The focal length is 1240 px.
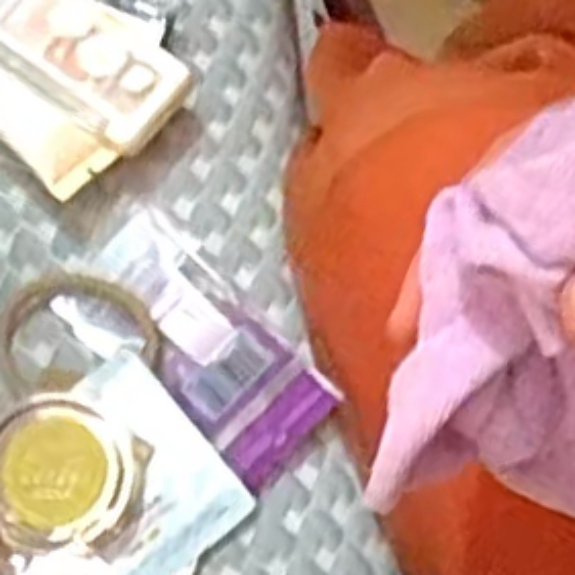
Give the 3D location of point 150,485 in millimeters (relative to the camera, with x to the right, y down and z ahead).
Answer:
(-44, 64, 405)

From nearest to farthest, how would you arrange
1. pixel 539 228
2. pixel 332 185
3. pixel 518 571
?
pixel 539 228 < pixel 518 571 < pixel 332 185

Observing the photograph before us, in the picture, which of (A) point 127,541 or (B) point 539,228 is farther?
(A) point 127,541

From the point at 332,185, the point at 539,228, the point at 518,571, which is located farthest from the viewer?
the point at 332,185

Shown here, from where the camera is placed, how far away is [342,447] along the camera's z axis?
42.2 cm

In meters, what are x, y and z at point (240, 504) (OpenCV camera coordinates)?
(-0.015, 0.071, 0.404)

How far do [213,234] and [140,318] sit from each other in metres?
0.040

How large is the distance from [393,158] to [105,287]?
0.108m

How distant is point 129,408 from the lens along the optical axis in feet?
1.354

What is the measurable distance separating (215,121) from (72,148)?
0.054 m

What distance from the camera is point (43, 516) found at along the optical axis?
1.299ft

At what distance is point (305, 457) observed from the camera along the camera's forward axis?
16.44 inches

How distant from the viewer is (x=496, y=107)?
40.6 centimetres

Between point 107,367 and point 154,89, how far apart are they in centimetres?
9.5

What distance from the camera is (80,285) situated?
0.434 metres

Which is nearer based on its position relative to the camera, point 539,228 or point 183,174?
point 539,228

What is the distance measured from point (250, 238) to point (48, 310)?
0.074m

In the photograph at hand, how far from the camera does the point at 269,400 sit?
0.417 meters

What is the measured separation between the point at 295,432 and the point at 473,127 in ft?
0.384

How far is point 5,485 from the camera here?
15.68 inches

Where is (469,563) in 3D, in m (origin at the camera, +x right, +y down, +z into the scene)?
(0.057, 0.088, 0.385)

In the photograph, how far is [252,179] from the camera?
450 millimetres
